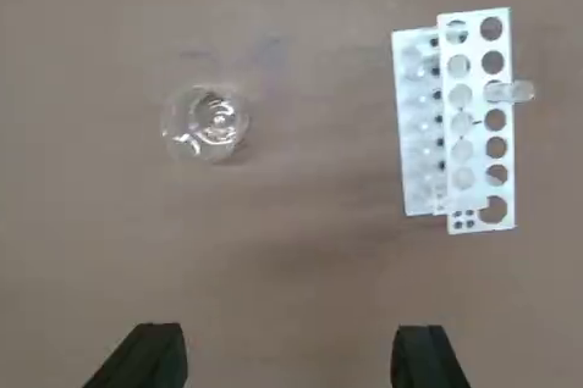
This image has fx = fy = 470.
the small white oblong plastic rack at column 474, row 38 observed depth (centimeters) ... 45.2
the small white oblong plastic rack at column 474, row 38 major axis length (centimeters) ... 21.8
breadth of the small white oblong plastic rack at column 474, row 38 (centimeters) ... 6.7
